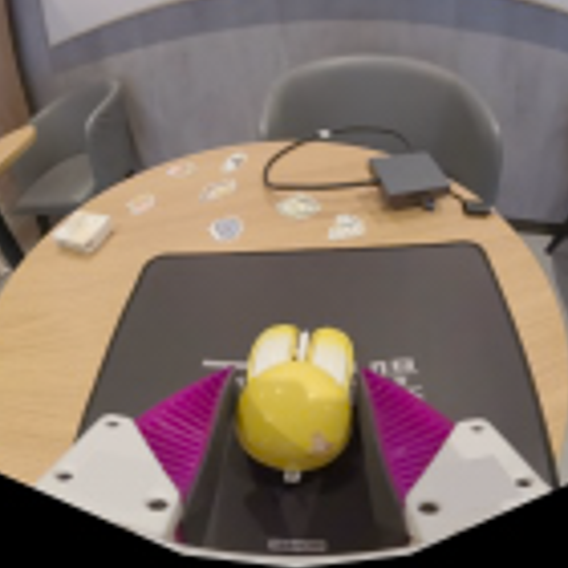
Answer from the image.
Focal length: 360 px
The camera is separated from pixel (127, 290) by 298 mm.
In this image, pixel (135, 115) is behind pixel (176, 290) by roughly 1159 mm.
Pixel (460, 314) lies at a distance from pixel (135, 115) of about 1679 mm.
